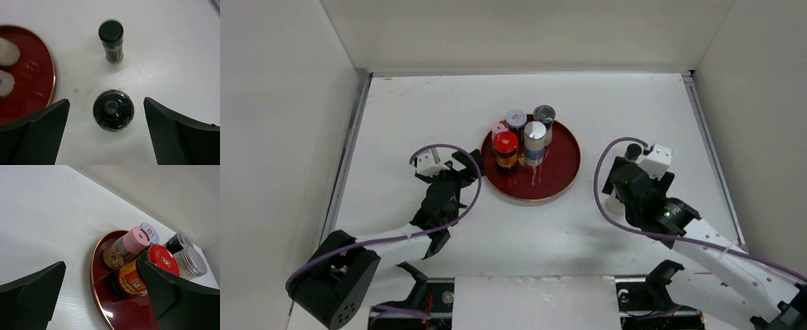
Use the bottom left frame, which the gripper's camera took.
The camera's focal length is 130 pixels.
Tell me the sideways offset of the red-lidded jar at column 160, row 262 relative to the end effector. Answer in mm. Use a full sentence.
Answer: The lateral move that lines the hand up with the red-lidded jar at column 160, row 262 is 84 mm to the right.
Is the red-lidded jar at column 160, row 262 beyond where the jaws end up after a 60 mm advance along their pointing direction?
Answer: no
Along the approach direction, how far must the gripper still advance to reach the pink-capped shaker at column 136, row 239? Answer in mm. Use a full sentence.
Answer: The forward offset of the pink-capped shaker at column 136, row 239 from the gripper's fingertips along the gripper's axis is 91 mm.
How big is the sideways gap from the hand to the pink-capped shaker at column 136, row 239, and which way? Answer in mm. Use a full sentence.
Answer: Measured sideways from the fingers, the position of the pink-capped shaker at column 136, row 239 is 60 mm to the right.
